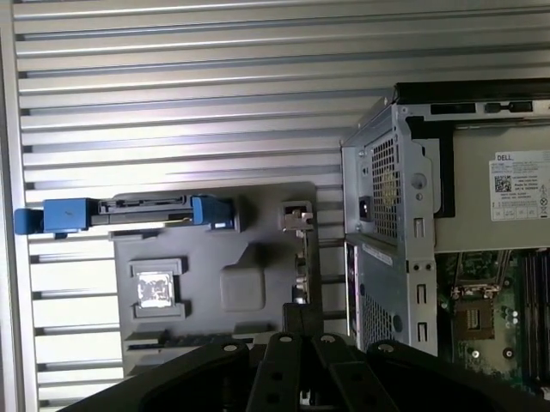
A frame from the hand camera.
Operator: Pixel 77,126 is how far from pixel 193,176?
[A] 13.7 cm [B] 7.4 cm
Robot: A
Operator: Of pixel 477,178 and pixel 202,269, which sits deeper in the scene?
[A] pixel 477,178 [B] pixel 202,269
Robot: B
Operator: What's the z-distance of pixel 476,226 from the camera?
[A] 40.2 cm [B] 20.8 cm
Robot: B
Operator: If I'm looking through this camera, how far away is pixel 193,176?
[A] 36.2 cm [B] 69.1 cm [C] 131.6 cm [D] 19.0 cm
Robot: A
Operator: Looking at this photo, is pixel 444,129 farther from the camera than pixel 77,126?
[A] Yes [B] No
Robot: B
Operator: distance from camera to pixel 50,314?
[A] 169.7 cm [B] 78.7 cm [C] 366.1 cm [D] 36.5 cm
Robot: D
Operator: If you measured straight from pixel 444,129 to pixel 202,269 with a ruler, what would you get?
[A] 26.1 cm [B] 56.7 cm [C] 12.1 cm
Robot: A
